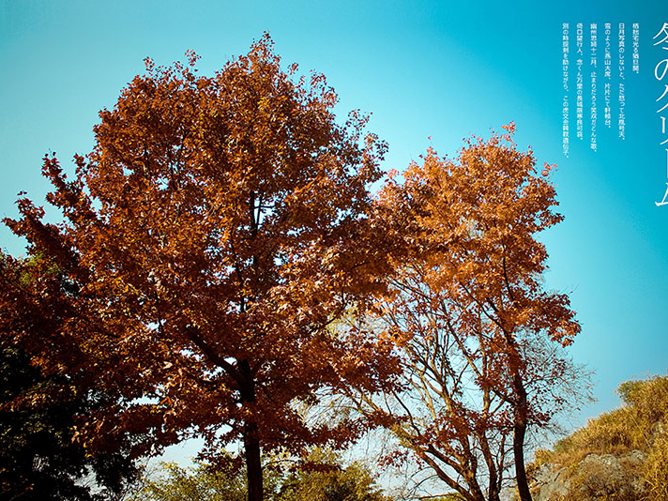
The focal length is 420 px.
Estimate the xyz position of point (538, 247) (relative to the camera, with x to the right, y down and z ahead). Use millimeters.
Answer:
(4567, -75, 9225)

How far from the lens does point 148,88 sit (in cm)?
856

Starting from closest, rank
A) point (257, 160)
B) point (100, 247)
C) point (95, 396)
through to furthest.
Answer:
point (100, 247) → point (257, 160) → point (95, 396)

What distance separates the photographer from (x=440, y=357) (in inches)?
446

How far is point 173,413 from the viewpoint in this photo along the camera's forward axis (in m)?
5.79

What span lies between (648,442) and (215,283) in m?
12.6

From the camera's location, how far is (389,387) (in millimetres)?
7884

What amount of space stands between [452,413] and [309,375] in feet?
15.3

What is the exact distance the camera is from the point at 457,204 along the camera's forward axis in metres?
9.85

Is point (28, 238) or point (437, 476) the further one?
point (437, 476)

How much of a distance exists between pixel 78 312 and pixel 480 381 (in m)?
8.55

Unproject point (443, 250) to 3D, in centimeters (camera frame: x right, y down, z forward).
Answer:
(242, 1, 915)

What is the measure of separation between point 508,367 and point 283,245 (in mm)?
6164

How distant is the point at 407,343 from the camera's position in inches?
444

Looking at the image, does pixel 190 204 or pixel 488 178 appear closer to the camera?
pixel 190 204

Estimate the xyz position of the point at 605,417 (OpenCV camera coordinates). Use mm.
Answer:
(9557, 5885, 14476)

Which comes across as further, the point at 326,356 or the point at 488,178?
the point at 488,178

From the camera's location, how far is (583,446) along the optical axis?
45.1 ft

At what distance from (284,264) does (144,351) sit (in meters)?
2.79

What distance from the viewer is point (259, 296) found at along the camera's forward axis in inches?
297

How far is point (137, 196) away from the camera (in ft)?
23.0

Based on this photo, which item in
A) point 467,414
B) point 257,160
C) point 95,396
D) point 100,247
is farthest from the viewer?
point 95,396

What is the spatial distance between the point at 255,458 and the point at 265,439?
520 millimetres
